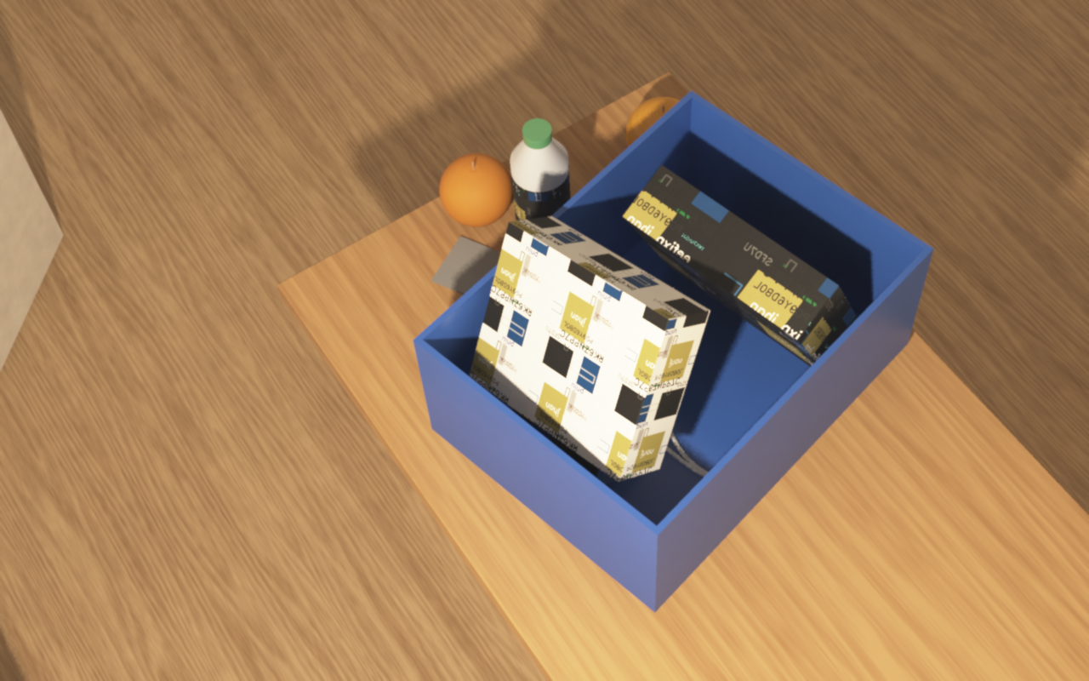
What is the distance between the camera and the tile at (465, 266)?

5.8 ft

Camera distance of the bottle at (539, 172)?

5.5 ft

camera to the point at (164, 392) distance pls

8.2 ft

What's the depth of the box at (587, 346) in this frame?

4.8 ft

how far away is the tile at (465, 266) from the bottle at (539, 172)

0.5 ft

